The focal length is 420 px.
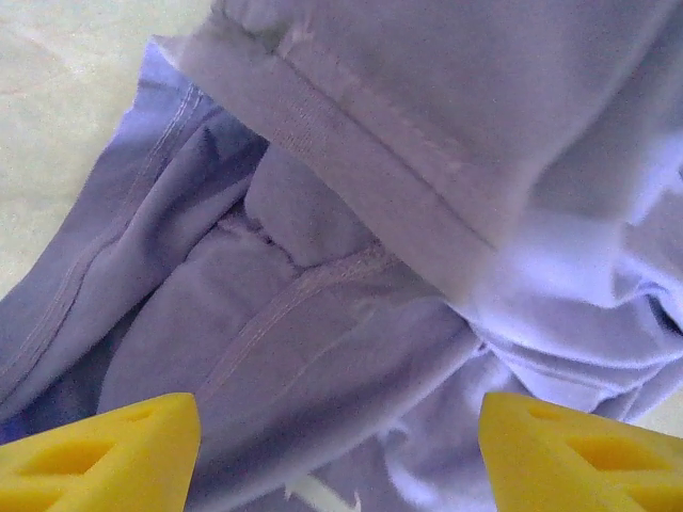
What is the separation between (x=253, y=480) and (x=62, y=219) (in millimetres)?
126

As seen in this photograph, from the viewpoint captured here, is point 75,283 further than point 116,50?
No

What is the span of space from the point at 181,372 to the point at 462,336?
12.7 cm

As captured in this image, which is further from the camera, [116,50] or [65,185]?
[116,50]

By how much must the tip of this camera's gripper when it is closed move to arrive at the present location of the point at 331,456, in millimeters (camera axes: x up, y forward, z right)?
(-45, 76, -2)

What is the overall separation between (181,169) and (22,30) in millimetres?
94

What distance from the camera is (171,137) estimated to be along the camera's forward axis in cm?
18.0

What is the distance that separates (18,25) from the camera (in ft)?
0.582

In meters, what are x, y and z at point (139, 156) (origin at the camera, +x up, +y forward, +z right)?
(0.043, 0.175, -0.082)

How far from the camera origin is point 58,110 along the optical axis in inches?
6.87

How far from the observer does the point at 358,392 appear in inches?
7.05

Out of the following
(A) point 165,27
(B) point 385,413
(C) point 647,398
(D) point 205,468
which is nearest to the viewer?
(D) point 205,468

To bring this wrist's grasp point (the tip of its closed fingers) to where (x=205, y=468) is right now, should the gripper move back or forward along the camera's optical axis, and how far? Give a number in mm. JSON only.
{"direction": "forward", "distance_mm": 58}

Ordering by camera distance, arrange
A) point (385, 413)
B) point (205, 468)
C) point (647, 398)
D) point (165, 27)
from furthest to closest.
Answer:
point (647, 398) > point (165, 27) > point (385, 413) > point (205, 468)

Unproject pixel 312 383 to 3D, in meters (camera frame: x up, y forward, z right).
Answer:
(-0.051, 0.170, -0.009)

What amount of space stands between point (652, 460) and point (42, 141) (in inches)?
8.41

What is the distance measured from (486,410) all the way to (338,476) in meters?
0.110

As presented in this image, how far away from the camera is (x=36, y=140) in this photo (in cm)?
16.9

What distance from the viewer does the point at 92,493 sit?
56mm

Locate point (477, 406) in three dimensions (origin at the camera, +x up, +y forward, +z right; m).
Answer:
(-0.073, 0.202, 0.069)

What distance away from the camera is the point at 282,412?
0.539 feet

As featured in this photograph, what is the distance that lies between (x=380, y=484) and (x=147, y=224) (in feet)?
0.484

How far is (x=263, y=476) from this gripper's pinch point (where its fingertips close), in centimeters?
8.5

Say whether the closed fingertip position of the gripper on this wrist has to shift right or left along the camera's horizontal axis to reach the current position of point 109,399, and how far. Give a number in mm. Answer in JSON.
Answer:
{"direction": "left", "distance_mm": 81}

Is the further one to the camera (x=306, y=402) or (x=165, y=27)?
(x=165, y=27)

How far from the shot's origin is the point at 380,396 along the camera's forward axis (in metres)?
0.180

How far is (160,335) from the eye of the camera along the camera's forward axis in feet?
0.508
